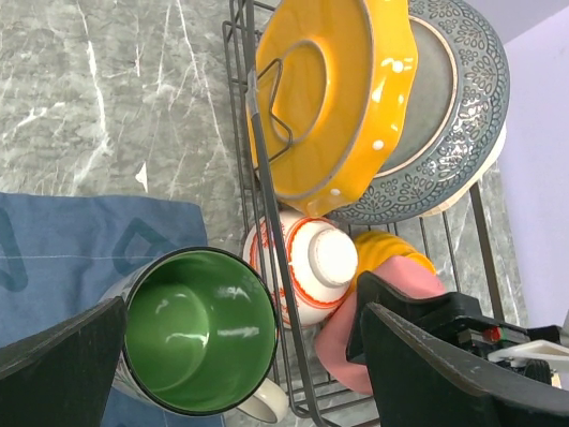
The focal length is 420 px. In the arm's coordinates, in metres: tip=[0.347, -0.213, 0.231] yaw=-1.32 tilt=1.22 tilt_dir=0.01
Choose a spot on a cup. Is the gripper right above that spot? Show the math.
Cup: at (199, 348)
Spot straight below the gripper: (102, 342)
Offset right in the image ≈ 0.074 m
Offset up in the image ≈ -0.001 m
Image right, in the arm's axes = (cos(yaw), sin(yaw)) = (cos(-1.32), sin(-1.32)) = (0.248, -0.969)
Image up, in the arm's axes = (-sin(yaw), cos(yaw)) = (0.969, 0.248)
Move = offset right × image right + offset up × image up = 0.074 × (0.248, -0.969) + (-0.001) × (0.969, 0.248) = (0.017, -0.072) m
New position = tip + move = (0.347, -0.213) + (0.017, -0.072) = (0.364, -0.285) m
Distance to move = √(0.017² + (-0.072)²) = 0.074 m
Lined up (within 0.02 m)? 0.074 ≥ 0.02, so no
